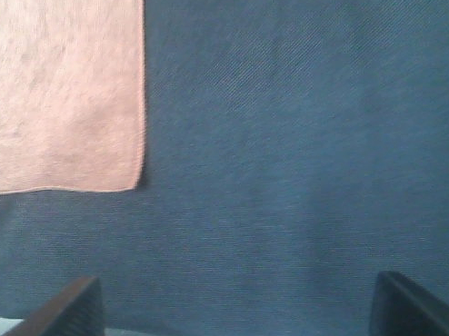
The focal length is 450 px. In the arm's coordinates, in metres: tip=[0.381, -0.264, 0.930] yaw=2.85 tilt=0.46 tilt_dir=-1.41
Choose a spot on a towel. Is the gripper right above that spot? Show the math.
Towel: at (44, 63)
Spot straight below the gripper: (286, 250)
Gap right in the image ~ -0.185 m
Gap up in the image ~ 0.138 m
Image right, in the arm's axes = (cos(yaw), sin(yaw)) = (cos(2.85), sin(2.85)) = (-0.958, 0.287)
Image up, in the arm's axes = (-sin(yaw), cos(yaw)) = (-0.287, -0.958)
Move = gap right * image right + gap up * image up = -0.185 * (-0.958, 0.287) + 0.138 * (-0.287, -0.958) = (0.138, -0.185) m
Target = tip + move = (0.381, -0.264) + (0.138, -0.185) = (0.519, -0.449) m
Length of the move = sqrt(0.138**2 + (-0.185)**2) = 0.231 m
Lined up (within 0.02 m)? 0.231 >= 0.02, so no
